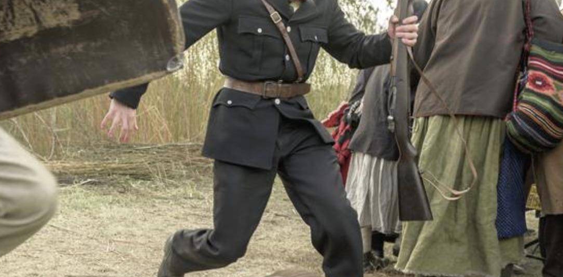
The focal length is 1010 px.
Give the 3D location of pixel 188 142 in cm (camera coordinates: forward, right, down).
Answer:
(953, -88, 3)

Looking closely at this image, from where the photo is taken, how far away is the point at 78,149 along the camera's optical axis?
30.4 feet

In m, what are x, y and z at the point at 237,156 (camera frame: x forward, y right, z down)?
(4.34, -0.19, 0.08)

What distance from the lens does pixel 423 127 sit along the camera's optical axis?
536cm

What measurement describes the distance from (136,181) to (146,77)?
588cm

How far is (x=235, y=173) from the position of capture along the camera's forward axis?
4373mm

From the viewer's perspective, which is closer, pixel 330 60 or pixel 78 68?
pixel 78 68

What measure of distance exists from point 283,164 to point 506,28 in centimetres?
146

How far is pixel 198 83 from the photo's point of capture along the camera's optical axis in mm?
9573

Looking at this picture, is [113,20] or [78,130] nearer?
[113,20]

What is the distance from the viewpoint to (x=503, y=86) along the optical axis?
201 inches

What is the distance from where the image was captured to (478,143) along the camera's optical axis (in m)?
5.16

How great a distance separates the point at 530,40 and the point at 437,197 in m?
0.91

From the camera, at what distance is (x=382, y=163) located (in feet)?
20.2

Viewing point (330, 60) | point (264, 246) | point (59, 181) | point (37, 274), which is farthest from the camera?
point (330, 60)

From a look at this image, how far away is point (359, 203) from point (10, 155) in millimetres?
4199

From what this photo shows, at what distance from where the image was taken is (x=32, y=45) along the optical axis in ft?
9.24

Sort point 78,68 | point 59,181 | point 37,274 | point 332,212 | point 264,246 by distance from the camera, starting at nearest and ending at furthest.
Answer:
point 78,68, point 332,212, point 37,274, point 264,246, point 59,181

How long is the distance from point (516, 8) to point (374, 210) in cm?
163

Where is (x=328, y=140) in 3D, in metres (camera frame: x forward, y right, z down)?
(4.47, 0.21, 0.01)

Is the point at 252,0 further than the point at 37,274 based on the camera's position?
No

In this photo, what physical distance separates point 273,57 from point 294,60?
0.10 metres

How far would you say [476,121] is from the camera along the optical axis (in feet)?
16.9
